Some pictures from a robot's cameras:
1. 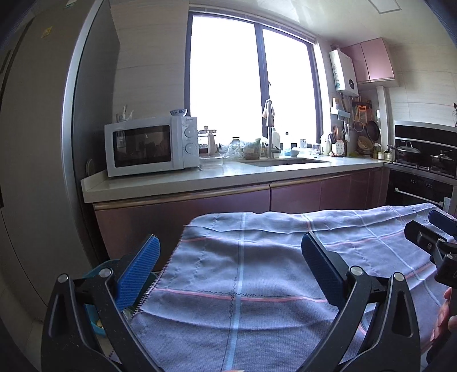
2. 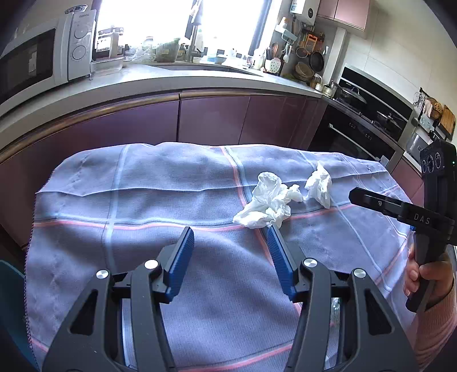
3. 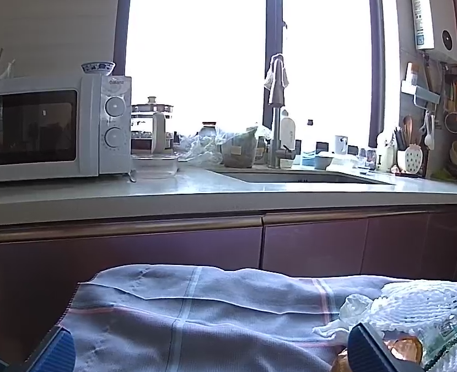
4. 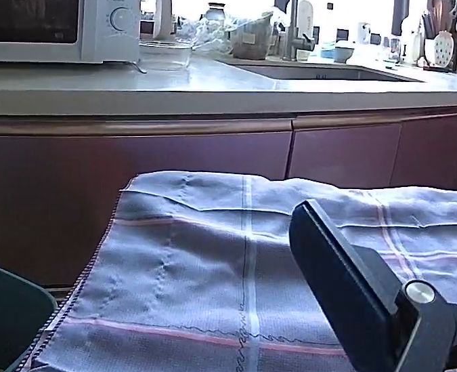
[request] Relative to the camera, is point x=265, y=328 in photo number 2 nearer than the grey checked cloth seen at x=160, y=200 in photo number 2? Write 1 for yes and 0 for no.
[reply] 1
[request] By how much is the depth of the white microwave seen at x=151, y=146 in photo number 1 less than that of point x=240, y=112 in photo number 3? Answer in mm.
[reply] 742 millimeters
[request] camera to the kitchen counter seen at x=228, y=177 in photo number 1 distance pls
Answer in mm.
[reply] 652 millimeters
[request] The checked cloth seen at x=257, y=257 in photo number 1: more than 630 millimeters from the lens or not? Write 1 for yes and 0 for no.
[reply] 0
